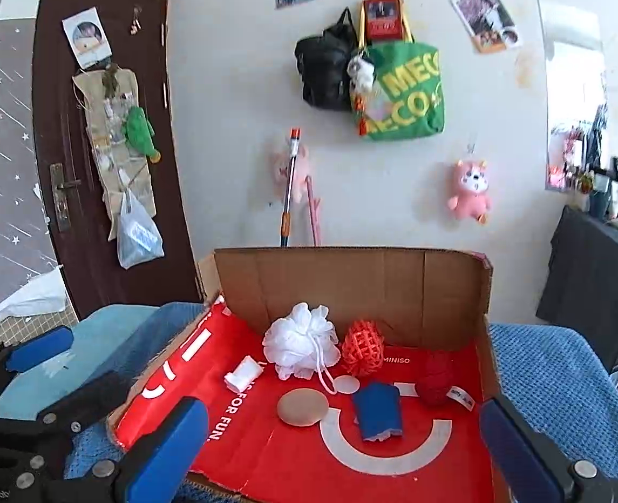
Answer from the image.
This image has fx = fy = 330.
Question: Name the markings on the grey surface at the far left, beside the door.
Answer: White stars and streaks

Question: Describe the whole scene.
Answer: An open cardboard box with a red printed interior sits on a blue textured cover, holding a white mesh puff, red balls, a blue item and a few other small objects. Black gripper parts with blue pads show at the lower edges. Behind the box are a pale wall with hanging bags and a pink plush toy, and a dark brown door.

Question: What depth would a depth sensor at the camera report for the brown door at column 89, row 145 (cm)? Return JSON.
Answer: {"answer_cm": 110.2}

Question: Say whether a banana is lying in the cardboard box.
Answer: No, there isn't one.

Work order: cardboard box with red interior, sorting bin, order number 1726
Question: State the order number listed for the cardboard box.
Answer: The order number listed for the cardboard box is 1726.

